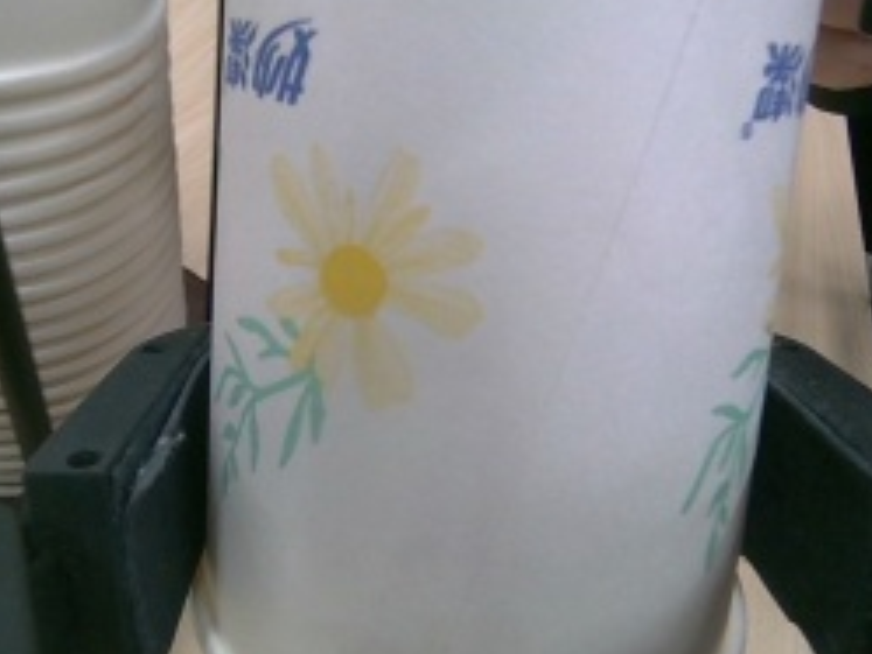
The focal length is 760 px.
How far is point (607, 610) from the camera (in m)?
0.06
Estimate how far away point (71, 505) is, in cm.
6.2
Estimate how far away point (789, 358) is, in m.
0.08
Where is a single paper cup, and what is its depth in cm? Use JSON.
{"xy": [488, 340], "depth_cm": 5.2}
